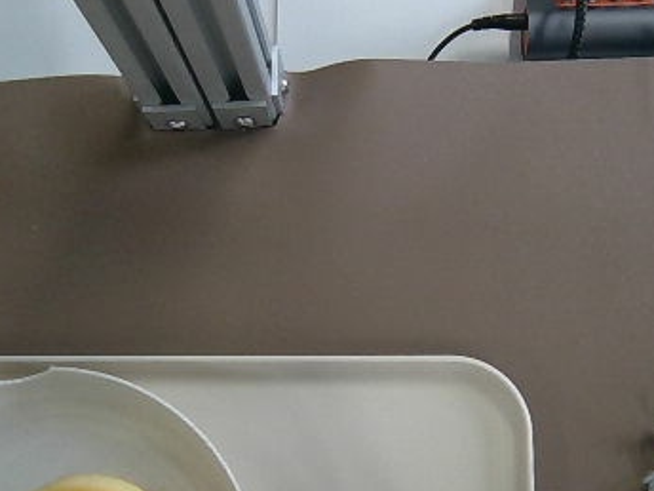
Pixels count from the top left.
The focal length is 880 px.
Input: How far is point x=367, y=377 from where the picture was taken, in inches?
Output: 16 inches from the camera.
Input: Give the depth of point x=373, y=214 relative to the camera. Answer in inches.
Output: Point x=373, y=214 sits about 17 inches away.
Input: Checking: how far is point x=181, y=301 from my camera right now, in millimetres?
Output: I'd estimate 417 millimetres.
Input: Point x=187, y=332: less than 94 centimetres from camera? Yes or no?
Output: Yes.
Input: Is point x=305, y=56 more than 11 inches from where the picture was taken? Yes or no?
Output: Yes.
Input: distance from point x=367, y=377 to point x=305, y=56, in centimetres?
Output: approx 25 centimetres
